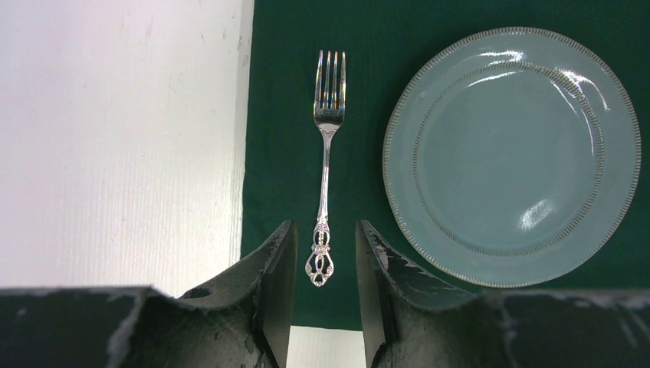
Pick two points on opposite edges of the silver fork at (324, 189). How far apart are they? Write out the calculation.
Real size ≈ 17.5 cm
Endpoints: (319, 286), (330, 92)
Apparent size = sqrt((330 - 319)^2 + (286 - 92)^2) = 194 px
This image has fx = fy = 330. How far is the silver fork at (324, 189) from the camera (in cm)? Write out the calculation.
Distance from the camera = focal length * real size / apparent size = 330 * 17.5 / 194 = 29.8 cm
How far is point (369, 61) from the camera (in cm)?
28.8
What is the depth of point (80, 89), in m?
0.291
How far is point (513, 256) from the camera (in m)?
0.295
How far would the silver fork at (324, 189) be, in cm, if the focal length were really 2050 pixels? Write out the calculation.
Distance from the camera = focal length * real size / apparent size = 2050 * 17.5 / 194 = 184.9 cm
